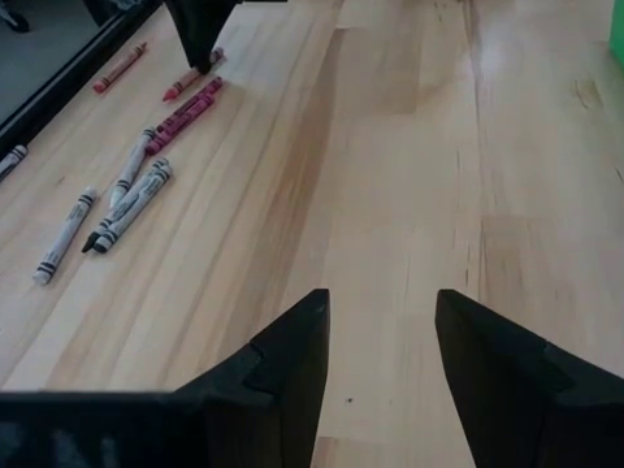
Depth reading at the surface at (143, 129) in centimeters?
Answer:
about 37.9 centimetres
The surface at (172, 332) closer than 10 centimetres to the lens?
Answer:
no
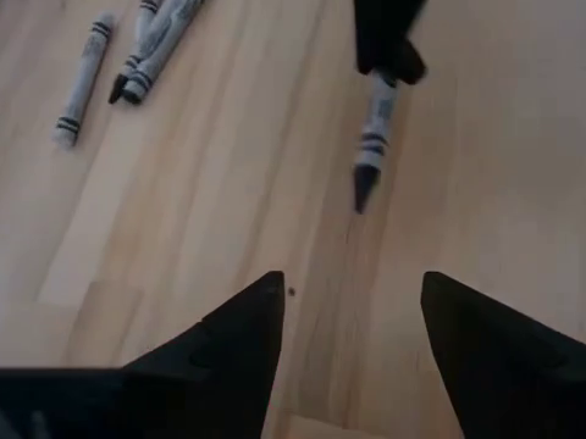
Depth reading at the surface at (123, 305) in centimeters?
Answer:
about 16.3 centimetres
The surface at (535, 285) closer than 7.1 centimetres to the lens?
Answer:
no
